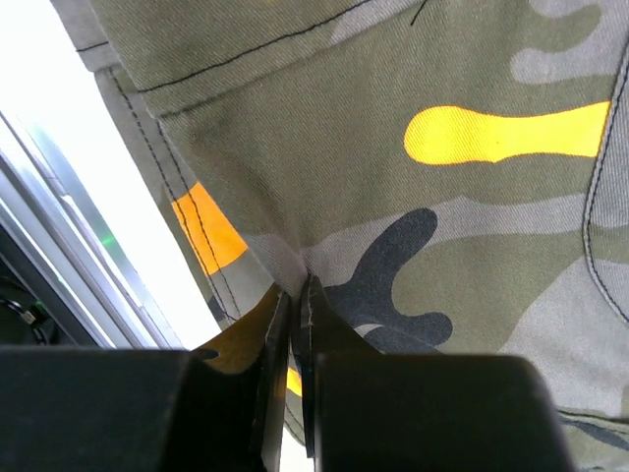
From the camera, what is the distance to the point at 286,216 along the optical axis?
0.14 metres

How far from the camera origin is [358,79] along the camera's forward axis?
11.5cm

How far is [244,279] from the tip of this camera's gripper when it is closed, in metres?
0.02

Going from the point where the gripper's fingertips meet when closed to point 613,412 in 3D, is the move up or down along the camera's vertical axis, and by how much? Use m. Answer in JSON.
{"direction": "down", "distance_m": 0.069}

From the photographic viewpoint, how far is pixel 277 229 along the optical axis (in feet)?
0.44

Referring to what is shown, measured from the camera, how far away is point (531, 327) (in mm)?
169

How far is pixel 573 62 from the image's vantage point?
11.3 cm

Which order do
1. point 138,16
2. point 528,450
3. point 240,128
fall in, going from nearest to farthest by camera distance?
point 528,450 < point 138,16 < point 240,128

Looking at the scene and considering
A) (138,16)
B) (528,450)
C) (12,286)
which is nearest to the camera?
(528,450)

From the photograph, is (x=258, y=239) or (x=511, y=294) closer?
(x=258, y=239)

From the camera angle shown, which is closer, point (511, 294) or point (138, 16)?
point (138, 16)

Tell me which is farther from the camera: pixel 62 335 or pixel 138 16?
pixel 62 335

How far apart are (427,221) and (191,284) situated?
0.383 ft

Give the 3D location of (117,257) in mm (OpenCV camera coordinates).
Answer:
(-102, 8, 197)

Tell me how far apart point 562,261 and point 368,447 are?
0.15m

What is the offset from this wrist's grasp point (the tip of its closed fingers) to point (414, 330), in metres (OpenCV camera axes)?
(0.051, 0.023, 0.022)

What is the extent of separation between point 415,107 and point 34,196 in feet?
0.56

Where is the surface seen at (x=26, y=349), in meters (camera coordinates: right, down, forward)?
(-0.026, 0.010, 0.034)

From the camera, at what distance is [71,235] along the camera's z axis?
191 millimetres

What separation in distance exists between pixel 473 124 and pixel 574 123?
33mm

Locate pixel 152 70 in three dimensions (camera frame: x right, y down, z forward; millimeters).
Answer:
(-45, -47, 105)

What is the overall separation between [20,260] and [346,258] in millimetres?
166

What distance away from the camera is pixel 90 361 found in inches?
1.29

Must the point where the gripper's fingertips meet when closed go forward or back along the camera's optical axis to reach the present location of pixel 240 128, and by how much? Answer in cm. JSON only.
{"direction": "back", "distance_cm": 2.9}

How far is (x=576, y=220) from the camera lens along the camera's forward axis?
0.14m

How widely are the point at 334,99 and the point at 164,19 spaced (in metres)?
0.05

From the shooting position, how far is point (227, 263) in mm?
153
